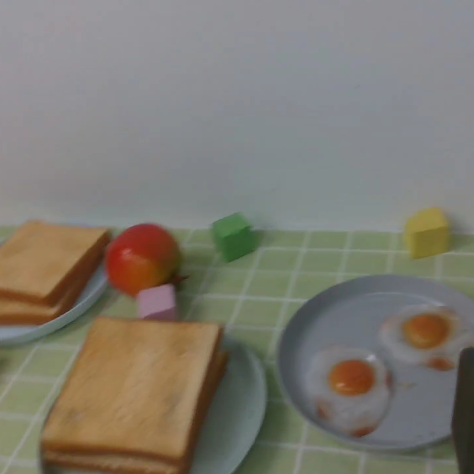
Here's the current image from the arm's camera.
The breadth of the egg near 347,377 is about 74 millimetres.
